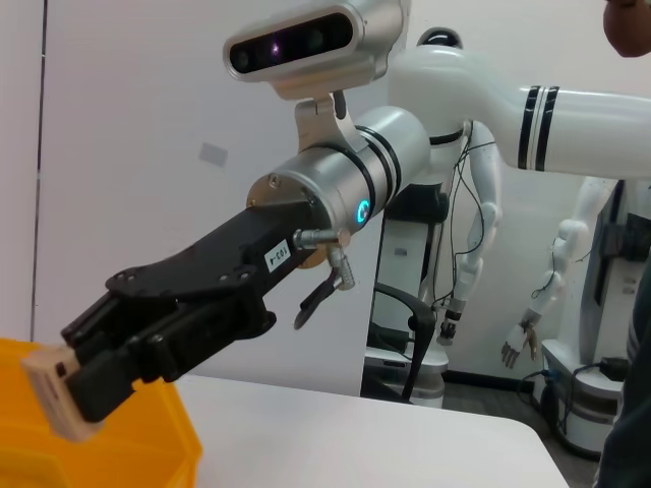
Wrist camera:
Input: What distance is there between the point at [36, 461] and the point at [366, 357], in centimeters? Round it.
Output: 207 cm
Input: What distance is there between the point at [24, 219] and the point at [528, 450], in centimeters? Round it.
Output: 59 cm
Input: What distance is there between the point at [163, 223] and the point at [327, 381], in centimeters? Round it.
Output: 27 cm
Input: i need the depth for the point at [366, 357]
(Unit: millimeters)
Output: 2333 mm
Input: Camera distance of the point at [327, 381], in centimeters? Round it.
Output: 75 cm
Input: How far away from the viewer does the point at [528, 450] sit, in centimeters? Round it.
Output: 64 cm
